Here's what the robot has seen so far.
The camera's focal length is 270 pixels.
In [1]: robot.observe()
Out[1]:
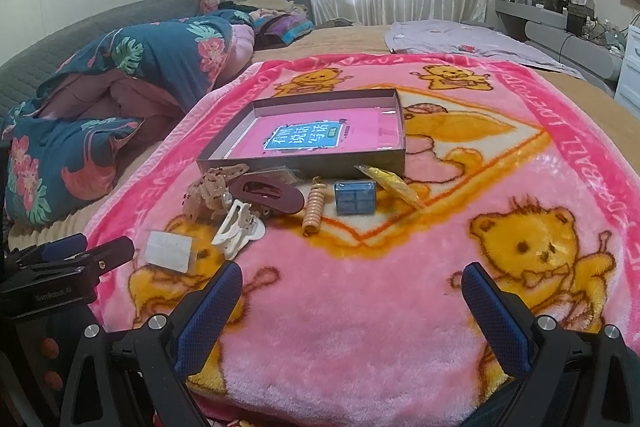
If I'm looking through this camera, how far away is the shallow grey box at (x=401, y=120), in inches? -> about 15.9 inches
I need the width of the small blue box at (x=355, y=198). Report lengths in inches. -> about 1.7 inches
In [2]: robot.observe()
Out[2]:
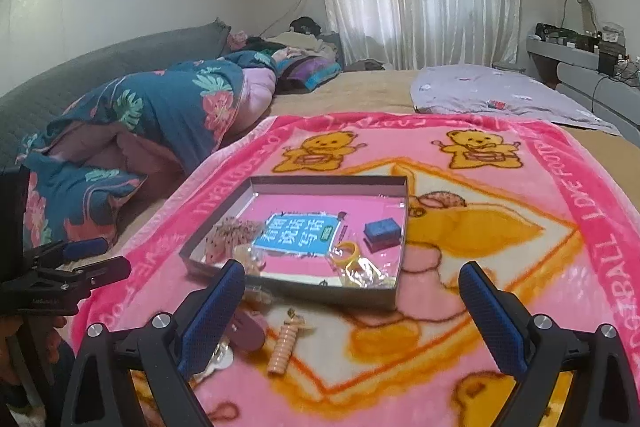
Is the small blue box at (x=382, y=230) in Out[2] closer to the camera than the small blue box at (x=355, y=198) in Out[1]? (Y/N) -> N
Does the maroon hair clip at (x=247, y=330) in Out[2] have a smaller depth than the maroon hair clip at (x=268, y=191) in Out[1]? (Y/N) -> Y
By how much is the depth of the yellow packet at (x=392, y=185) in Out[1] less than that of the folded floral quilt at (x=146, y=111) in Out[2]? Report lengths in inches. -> 7.8 inches
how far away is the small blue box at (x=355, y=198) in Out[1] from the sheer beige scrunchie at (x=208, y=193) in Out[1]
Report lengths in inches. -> about 6.5 inches
